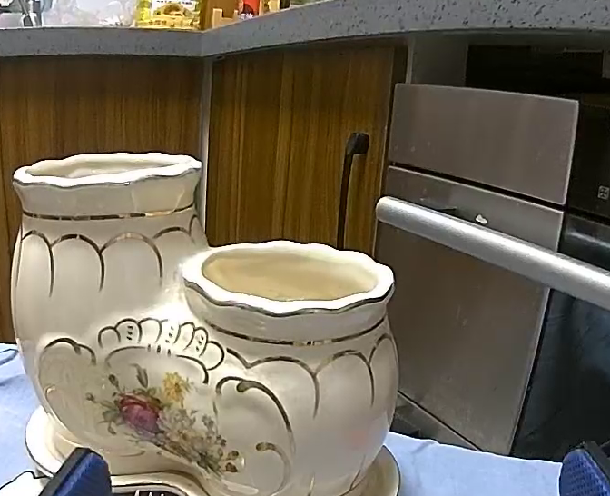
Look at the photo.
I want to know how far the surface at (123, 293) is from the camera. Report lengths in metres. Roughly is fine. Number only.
0.20
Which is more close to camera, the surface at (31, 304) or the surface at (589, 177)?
surface at (31, 304)
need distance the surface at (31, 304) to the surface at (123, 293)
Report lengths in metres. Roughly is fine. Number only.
0.04
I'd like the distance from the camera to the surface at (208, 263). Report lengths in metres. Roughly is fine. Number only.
0.22
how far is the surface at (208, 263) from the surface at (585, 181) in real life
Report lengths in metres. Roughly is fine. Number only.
0.25
